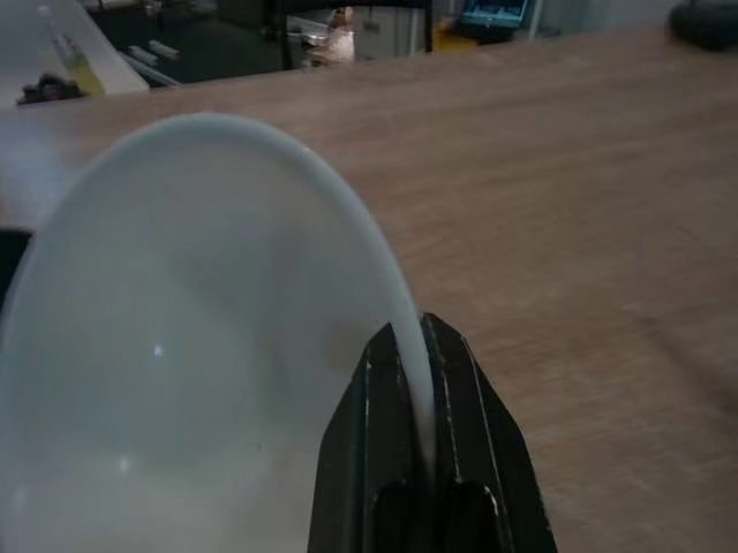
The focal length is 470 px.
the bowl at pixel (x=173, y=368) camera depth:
142 mm
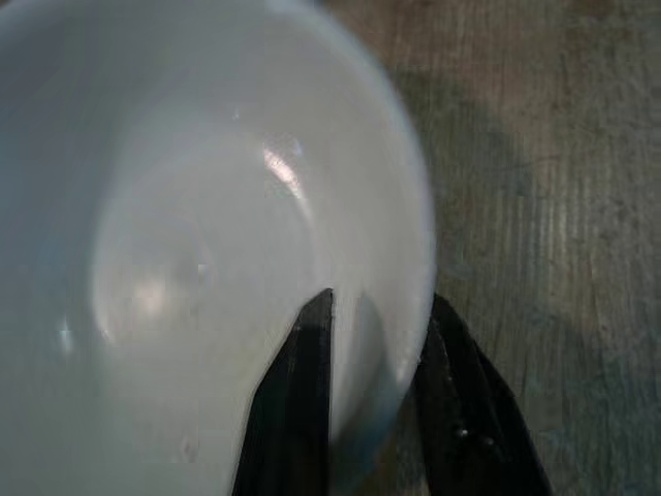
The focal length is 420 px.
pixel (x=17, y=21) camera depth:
112 mm
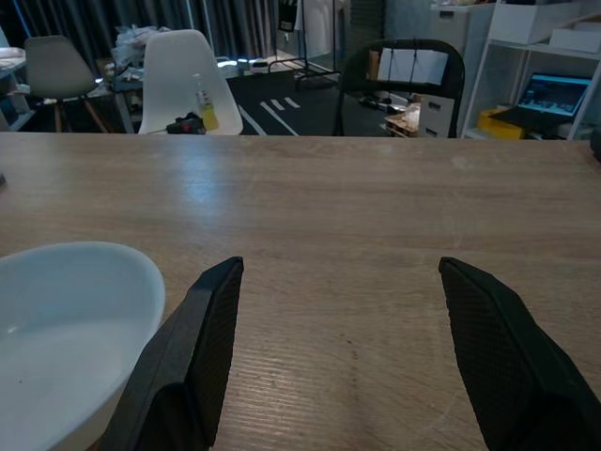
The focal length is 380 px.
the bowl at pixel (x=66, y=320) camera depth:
249 mm
